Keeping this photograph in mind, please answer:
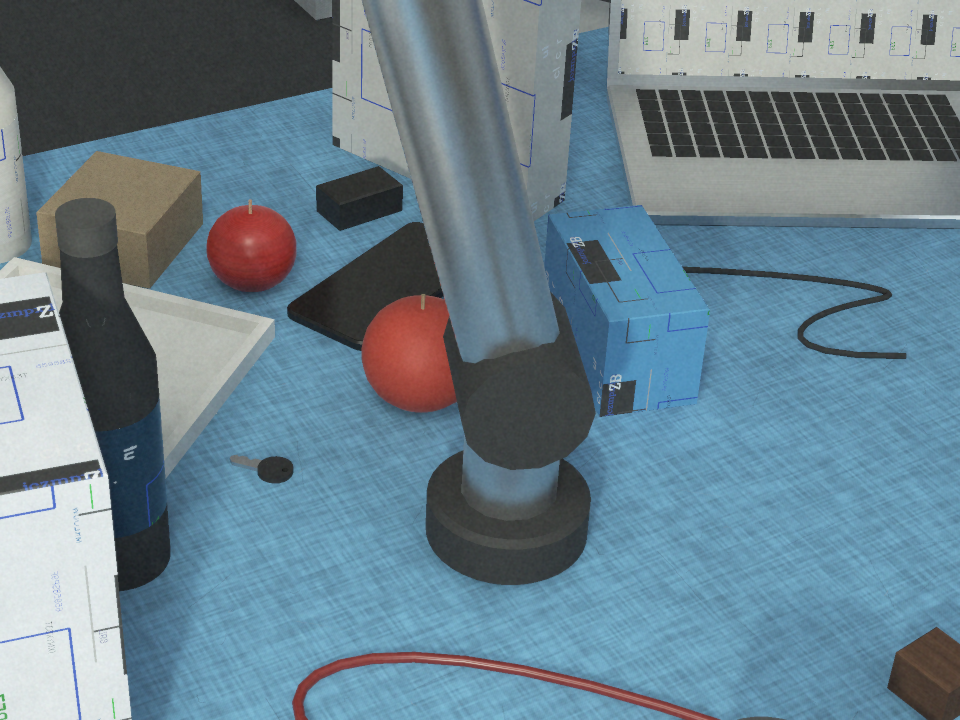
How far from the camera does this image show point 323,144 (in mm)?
1454

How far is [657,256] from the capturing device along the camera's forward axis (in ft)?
3.937

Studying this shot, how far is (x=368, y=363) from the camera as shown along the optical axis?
3.776 ft

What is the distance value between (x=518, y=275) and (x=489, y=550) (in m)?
0.173

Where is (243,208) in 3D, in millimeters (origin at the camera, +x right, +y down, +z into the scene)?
(-163, -105, 1263)

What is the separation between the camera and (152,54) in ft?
9.601

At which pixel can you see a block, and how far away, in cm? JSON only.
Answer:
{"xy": [359, 198], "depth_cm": 134.4}

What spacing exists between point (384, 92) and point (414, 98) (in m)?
0.517

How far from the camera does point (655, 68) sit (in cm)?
153.1

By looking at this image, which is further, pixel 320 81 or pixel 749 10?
pixel 320 81

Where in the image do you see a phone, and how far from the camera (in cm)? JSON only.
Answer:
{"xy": [369, 286], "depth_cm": 127.8}

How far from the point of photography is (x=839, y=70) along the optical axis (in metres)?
1.540

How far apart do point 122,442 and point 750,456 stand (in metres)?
0.405

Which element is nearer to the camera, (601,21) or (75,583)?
(75,583)

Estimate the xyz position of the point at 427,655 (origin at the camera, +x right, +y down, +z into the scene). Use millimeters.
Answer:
(-29, 160, 994)

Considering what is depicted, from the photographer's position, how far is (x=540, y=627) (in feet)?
3.358

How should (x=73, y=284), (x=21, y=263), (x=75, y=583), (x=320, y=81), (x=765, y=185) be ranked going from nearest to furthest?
(x=75, y=583), (x=73, y=284), (x=21, y=263), (x=765, y=185), (x=320, y=81)

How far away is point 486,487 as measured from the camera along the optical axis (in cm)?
103.3

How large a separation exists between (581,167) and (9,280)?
64.0 centimetres
